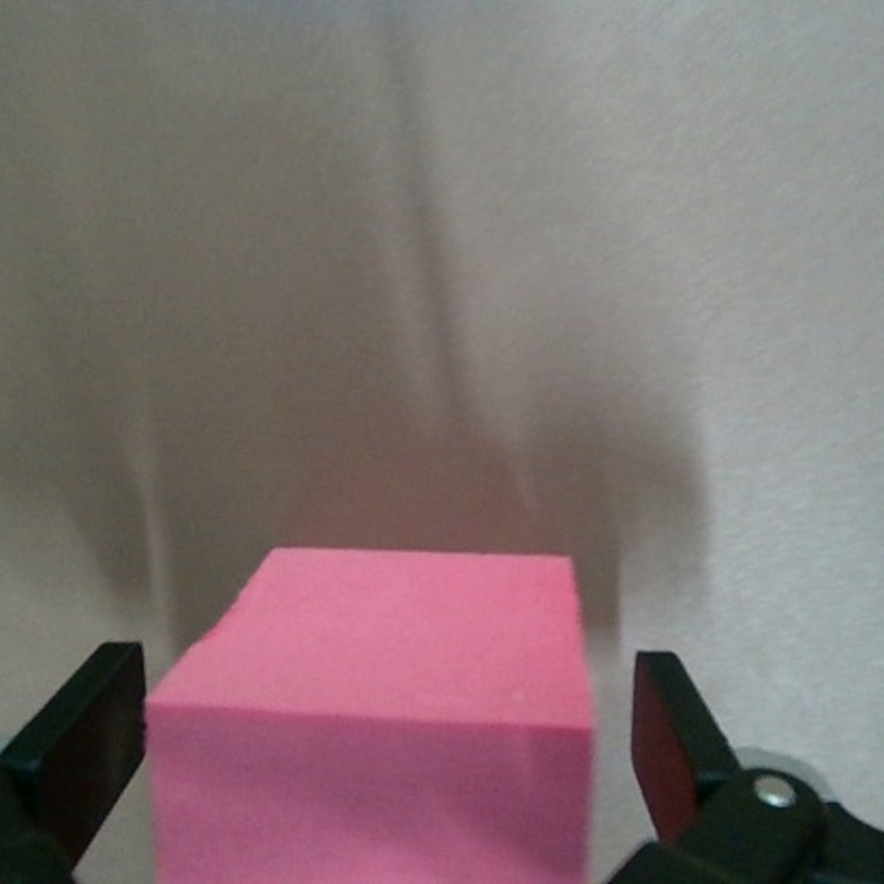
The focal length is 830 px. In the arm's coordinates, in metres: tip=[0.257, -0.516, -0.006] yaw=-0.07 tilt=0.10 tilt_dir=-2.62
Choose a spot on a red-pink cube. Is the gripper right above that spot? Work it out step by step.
Red-pink cube: pixel (373, 711)
Going straight down, the gripper lands at: (394, 683)
Offset right in the image ≈ 0.006 m (as if seen from straight overhead; perspective puts the point's pixel left of the landing spot)
Offset up in the image ≈ 0.026 m (as if seen from straight overhead; perspective puts the point's pixel below the landing spot)
Image right, in the arm's axes = (cos(yaw), sin(yaw)) = (cos(-0.07), sin(-0.07)) = (0.998, -0.070)
Image up, in the arm's axes = (-sin(yaw), cos(yaw)) = (0.070, 0.998)
Move = offset right × image right + offset up × image up = 0.006 × (0.998, -0.070) + 0.026 × (0.070, 0.998) = (0.008, 0.026) m
Target = tip + move = (0.257, -0.516) + (0.008, 0.026) = (0.265, -0.490) m
Distance to move = √(0.008² + 0.026²) = 0.027 m
Lined up (within 0.02 m)? 0.027 ≥ 0.02, so no
